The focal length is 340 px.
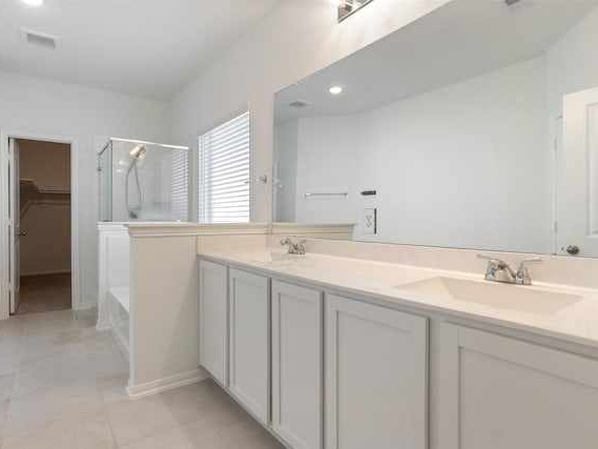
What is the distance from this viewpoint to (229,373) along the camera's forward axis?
5.97 ft

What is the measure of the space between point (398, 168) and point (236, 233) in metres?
1.18

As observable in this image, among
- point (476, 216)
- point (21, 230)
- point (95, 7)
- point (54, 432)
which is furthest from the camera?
point (21, 230)

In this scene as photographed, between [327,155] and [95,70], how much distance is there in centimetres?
301

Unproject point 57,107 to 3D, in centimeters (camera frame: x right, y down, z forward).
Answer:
(-274, -132, 383)

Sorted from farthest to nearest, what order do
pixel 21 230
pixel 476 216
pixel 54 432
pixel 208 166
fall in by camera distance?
1. pixel 21 230
2. pixel 208 166
3. pixel 54 432
4. pixel 476 216

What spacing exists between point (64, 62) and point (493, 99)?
12.7 feet

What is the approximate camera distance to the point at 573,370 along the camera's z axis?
0.67 metres

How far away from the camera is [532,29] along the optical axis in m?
1.16

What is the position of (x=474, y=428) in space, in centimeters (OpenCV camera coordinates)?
(42, 49, 82)

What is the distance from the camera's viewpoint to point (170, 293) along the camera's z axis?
209 centimetres

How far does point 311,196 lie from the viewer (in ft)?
7.08

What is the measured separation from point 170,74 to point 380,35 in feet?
8.93

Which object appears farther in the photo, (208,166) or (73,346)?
(208,166)

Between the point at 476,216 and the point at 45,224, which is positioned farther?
the point at 45,224

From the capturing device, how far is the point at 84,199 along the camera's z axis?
396 centimetres

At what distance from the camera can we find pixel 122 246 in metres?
3.31

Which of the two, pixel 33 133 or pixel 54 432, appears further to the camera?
pixel 33 133

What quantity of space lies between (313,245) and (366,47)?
1145mm

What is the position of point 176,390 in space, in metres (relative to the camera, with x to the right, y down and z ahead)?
(-0.75, 1.02, 2.07)

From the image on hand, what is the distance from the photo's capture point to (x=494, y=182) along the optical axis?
1302mm

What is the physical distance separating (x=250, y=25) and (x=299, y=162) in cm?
135

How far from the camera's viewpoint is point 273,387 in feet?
4.83
